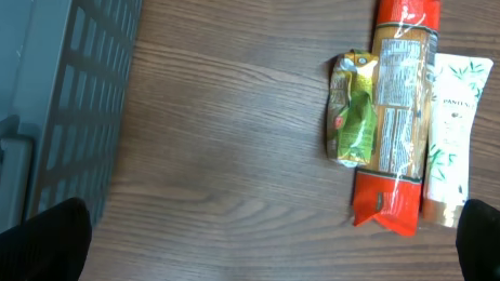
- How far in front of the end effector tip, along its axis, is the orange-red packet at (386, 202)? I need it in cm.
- roughly 23.2 cm
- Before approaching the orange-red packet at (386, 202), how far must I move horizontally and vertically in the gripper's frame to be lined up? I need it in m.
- right: 0.134 m / down: 0.214 m
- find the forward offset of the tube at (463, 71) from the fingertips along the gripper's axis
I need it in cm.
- roughly 33.8 cm
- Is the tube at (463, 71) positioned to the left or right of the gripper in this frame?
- right
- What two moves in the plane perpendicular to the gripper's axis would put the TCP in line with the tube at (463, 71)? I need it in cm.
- right: 24.5 cm / down: 9.7 cm
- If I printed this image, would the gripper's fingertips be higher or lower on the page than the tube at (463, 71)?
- lower
